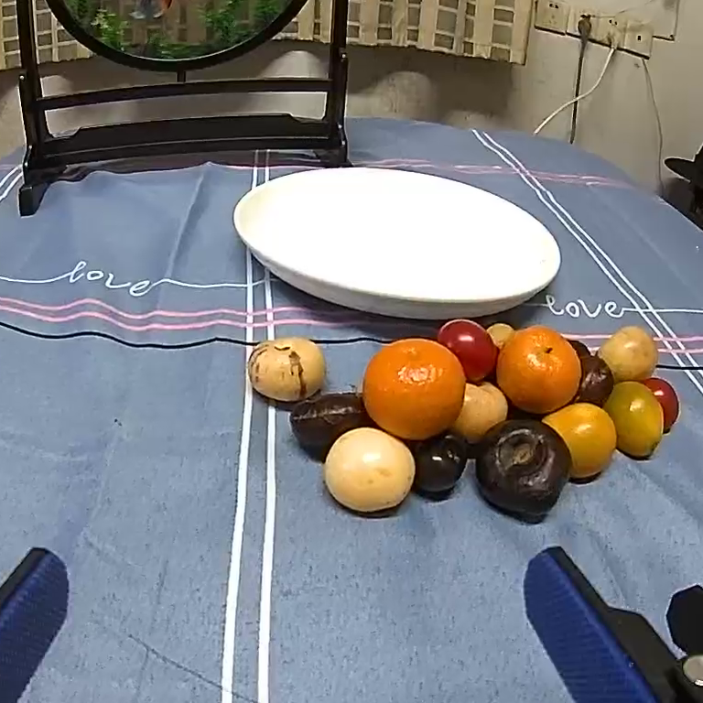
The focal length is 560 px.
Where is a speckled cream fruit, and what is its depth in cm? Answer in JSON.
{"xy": [367, 468], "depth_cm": 23.8}
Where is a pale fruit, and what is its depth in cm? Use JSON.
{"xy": [632, 357], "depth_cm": 29.5}
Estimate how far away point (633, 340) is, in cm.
29.7
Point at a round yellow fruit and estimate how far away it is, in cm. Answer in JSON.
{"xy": [637, 415], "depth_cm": 26.4}
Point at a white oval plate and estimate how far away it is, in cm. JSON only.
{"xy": [377, 241], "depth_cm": 45.2}
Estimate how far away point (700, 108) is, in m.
1.093
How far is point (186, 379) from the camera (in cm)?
31.9
